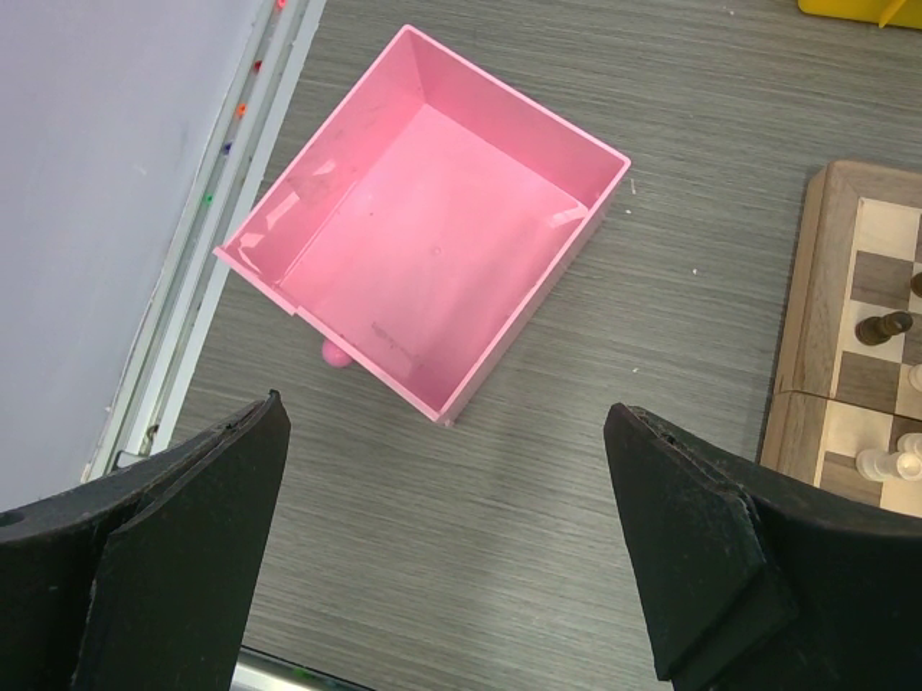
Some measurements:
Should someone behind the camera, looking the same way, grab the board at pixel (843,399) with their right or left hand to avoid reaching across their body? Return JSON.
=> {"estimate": "right"}
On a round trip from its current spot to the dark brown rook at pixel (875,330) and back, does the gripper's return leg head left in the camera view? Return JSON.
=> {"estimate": "yes"}
